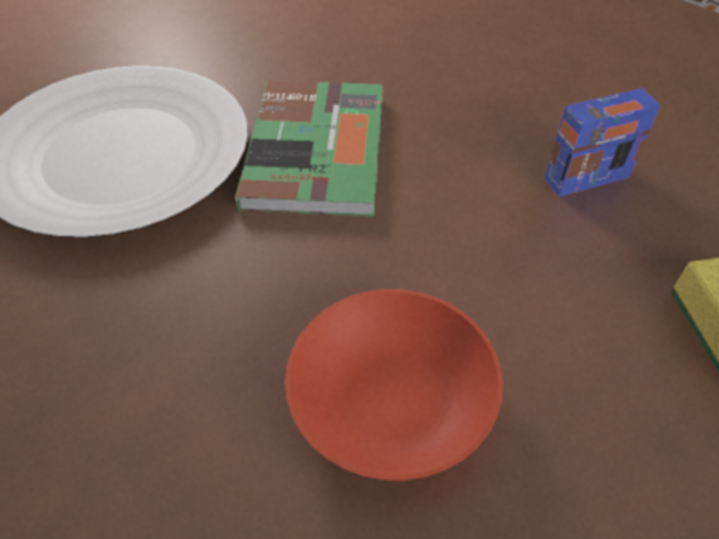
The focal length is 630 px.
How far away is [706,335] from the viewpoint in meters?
0.463

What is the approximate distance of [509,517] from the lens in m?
0.391

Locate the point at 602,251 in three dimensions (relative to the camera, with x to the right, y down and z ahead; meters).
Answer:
(0.210, -0.015, 0.534)

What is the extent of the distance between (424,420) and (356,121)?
1.057ft

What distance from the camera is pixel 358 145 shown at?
0.602 m

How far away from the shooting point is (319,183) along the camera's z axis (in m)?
0.567

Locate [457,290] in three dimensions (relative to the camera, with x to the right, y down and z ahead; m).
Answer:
(0.080, 0.017, 0.509)

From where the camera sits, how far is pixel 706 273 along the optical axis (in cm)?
46.8

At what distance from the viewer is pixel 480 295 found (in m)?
0.505

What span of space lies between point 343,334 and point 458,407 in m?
0.099

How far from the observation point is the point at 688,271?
47.7 centimetres

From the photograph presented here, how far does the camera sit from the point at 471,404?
0.426 m

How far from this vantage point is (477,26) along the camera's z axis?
2.537 feet

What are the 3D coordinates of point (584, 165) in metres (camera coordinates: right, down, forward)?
(0.202, -0.094, 0.556)

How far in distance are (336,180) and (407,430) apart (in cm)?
24.5

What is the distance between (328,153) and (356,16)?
28.6 cm

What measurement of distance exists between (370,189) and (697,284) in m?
0.277
